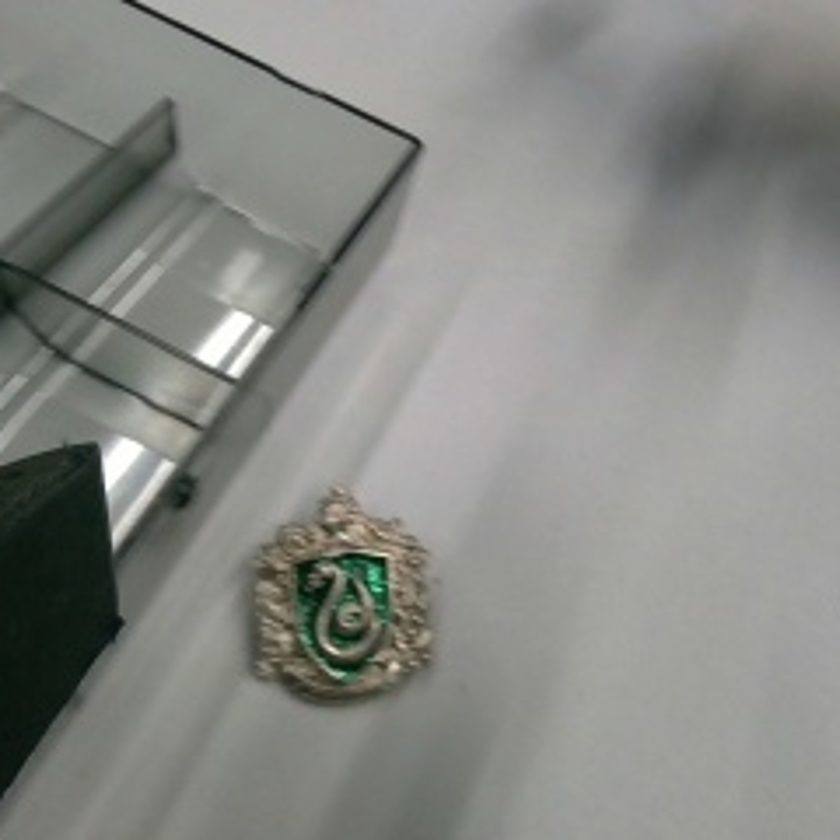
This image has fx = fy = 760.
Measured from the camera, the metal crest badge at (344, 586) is 14.4 cm away.
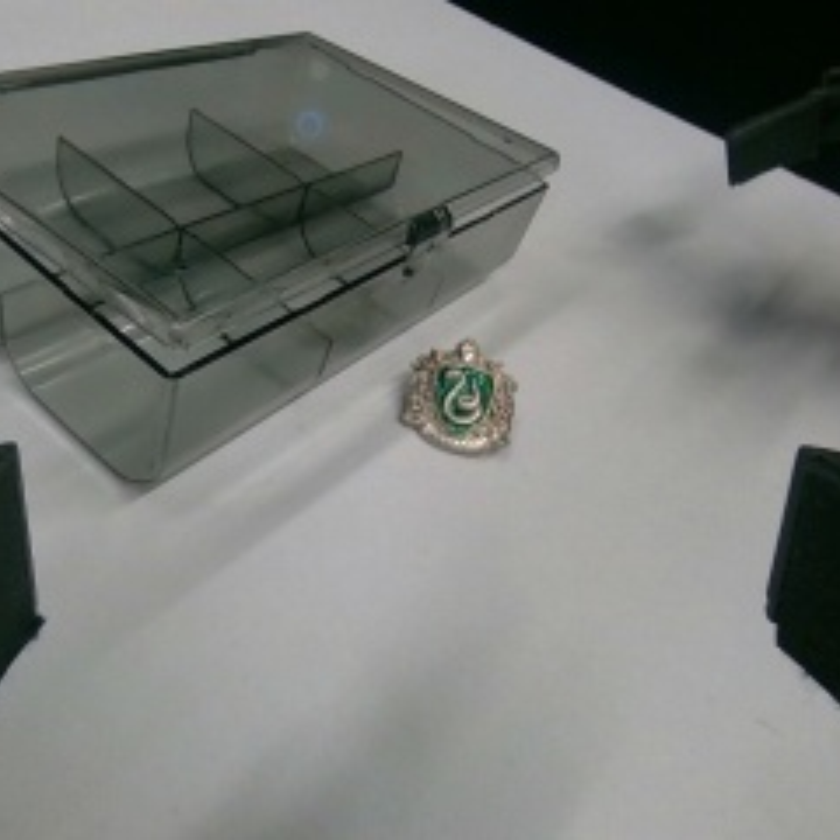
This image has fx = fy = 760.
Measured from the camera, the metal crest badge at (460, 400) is 23.3 cm away.
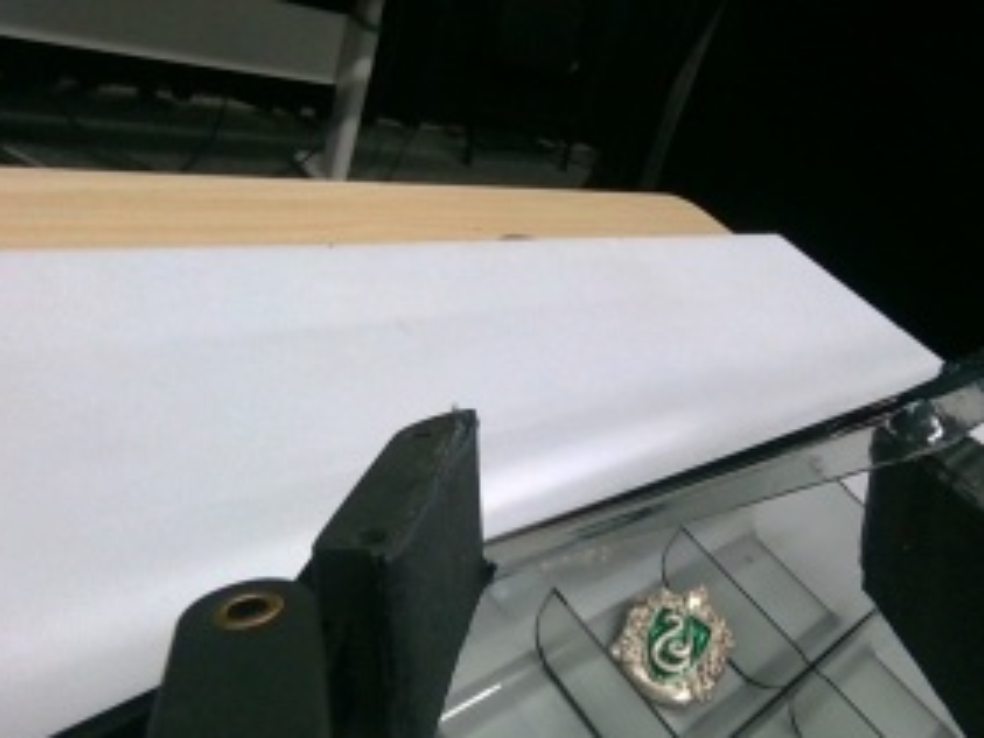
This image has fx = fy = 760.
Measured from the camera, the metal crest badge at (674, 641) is 23.3 cm away.
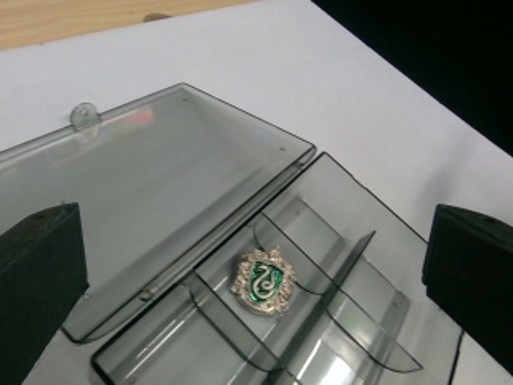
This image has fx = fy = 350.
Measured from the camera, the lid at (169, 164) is 23.8 cm away.
